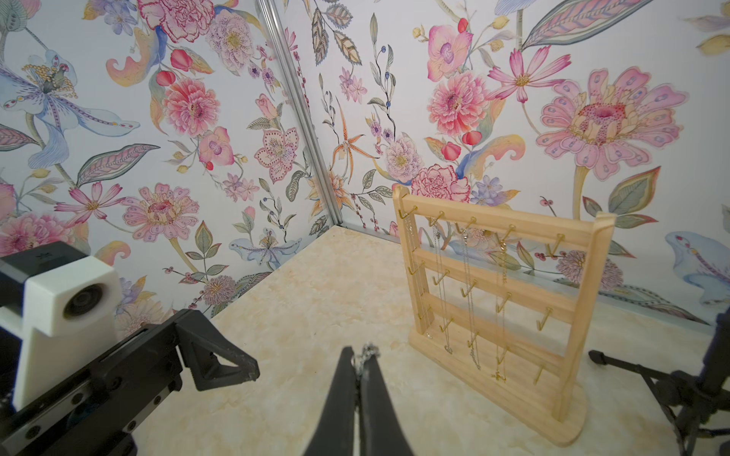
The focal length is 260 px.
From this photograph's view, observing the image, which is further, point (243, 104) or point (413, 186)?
point (243, 104)

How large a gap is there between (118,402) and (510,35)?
0.593 m

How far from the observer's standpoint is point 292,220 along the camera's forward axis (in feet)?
2.939

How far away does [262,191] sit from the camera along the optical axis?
2.640 ft

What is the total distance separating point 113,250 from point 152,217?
100 mm

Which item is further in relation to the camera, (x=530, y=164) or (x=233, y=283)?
(x=233, y=283)

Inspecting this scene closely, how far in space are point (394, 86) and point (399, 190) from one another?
32.4 cm

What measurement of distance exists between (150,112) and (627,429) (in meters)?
0.979

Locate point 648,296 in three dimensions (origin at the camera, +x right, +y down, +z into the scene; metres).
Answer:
(0.489, 0.122, 0.427)

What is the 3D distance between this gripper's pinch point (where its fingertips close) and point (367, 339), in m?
0.456

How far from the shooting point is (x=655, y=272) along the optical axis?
1.330 ft

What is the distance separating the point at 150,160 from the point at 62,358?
597 millimetres

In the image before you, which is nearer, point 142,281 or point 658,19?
point 658,19

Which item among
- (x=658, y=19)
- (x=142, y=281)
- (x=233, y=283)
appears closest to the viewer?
(x=658, y=19)

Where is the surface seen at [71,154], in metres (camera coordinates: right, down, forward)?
(-0.580, -0.121, 0.517)

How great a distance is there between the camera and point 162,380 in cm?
19.7

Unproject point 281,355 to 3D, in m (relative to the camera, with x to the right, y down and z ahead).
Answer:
(-0.158, 0.269, 0.538)

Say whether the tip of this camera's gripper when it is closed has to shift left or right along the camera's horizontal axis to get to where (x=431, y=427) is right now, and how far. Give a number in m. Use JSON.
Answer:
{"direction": "right", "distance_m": 0.108}

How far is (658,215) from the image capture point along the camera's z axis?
372 millimetres

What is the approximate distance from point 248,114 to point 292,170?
0.202m

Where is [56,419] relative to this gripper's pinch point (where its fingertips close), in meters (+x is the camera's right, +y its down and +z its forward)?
(-0.170, 0.056, 0.049)

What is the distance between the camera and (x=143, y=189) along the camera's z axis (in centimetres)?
60.6

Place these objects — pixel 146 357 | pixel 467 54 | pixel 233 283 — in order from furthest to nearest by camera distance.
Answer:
pixel 233 283
pixel 467 54
pixel 146 357

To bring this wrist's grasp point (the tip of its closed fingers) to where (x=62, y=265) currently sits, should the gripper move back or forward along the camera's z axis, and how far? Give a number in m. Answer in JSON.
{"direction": "forward", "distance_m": 0.041}

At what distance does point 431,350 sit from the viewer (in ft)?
1.469

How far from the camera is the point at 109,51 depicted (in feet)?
1.742

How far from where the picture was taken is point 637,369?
0.318 metres
